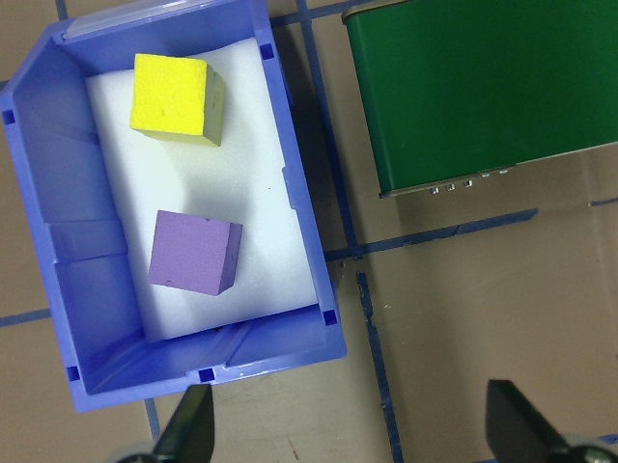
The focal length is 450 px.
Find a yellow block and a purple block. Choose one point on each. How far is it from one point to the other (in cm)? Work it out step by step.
Yellow block: pixel (177, 96), depth ~ 35.0 cm
Purple block: pixel (195, 253), depth ~ 35.4 cm
Difference in the image plane ~ 12.4 cm
Depth difference = 35.4 - 35.0 = 0.4 cm
Distance = sqrt(difference in the image plane**2 + depth difference**2) = sqrt(12.4**2 + 0.4**2) = 12.4 cm
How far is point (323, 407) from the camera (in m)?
0.448
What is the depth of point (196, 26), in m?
0.388
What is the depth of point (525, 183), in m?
0.433
